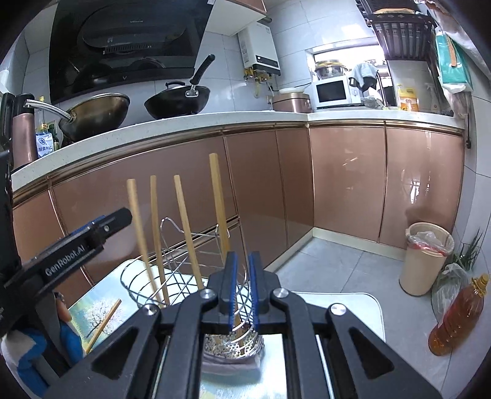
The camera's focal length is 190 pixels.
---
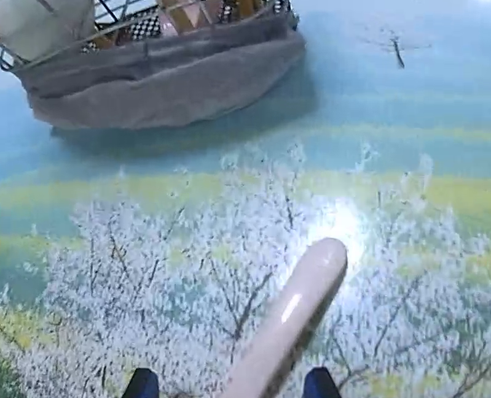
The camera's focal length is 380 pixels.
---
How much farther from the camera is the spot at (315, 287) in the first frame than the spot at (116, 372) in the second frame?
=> 68.2 cm.
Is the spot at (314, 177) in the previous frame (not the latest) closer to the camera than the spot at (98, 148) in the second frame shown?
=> No.
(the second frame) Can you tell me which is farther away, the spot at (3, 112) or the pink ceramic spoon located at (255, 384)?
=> The spot at (3, 112).
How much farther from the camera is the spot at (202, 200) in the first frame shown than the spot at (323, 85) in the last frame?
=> 43.5 cm.
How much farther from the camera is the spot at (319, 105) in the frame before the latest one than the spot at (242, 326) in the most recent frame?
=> 116.3 cm.
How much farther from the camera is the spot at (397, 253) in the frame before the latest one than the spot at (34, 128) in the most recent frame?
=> 54.6 cm.
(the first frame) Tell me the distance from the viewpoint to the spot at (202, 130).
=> 54.5 cm.
